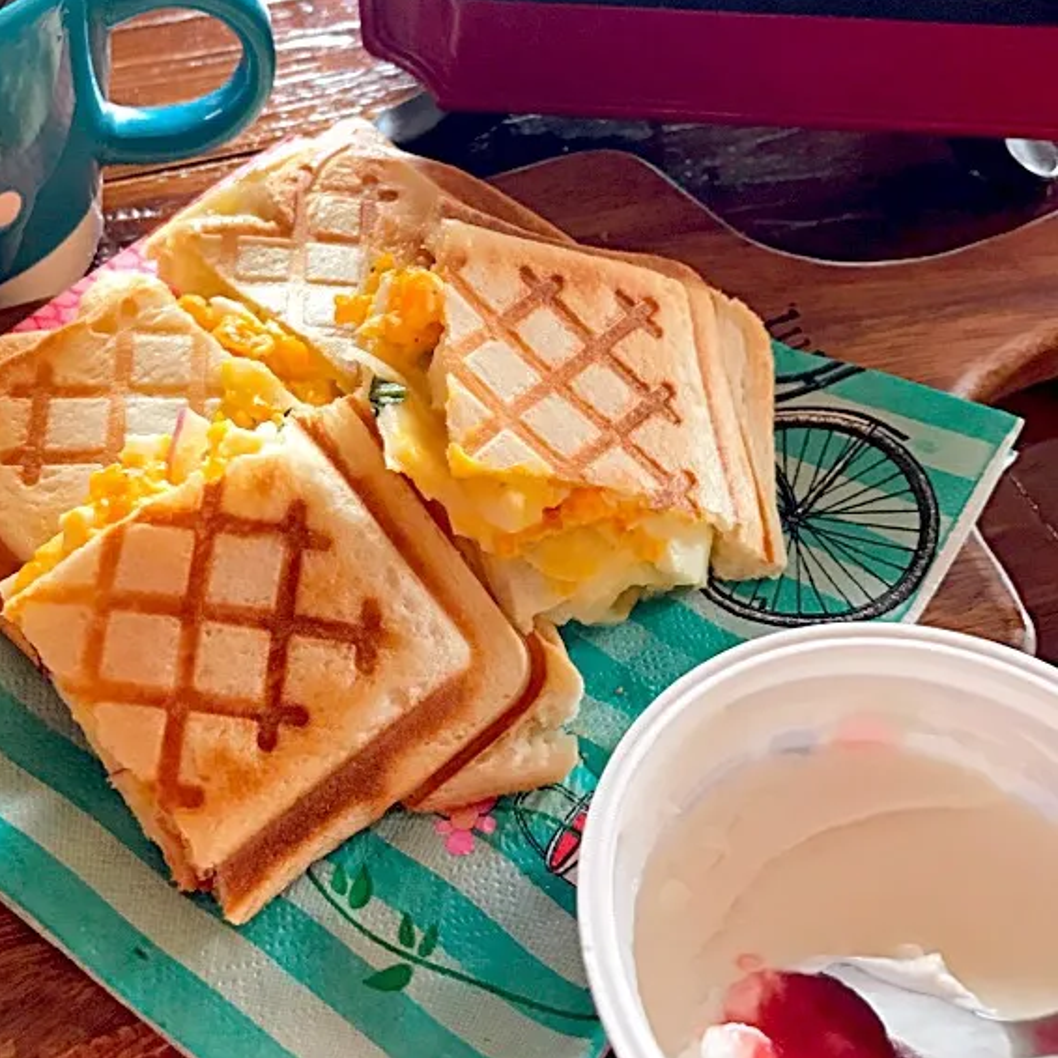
The distance between the lens and the scrambled egg filling near (144, 483) is 398 mm.
The toasted bread slice near (275, 655) lies at roughly 380 mm from the camera.
Of point (662, 995) and point (851, 204), the one in front from the camera's view is point (662, 995).
The wooden cutting board appears at a camera distance of 357 mm.
Going straight from the wooden cutting board near (15, 995) to the toasted bread slice near (275, 655) covers 71 mm.
The distance of point (722, 838) from the scrambled egg filling near (144, 483) is about 122 mm.
The range from the camera to point (2, 739) is 383 mm.
Along the camera's viewing axis, point (722, 838) is 350 mm out.
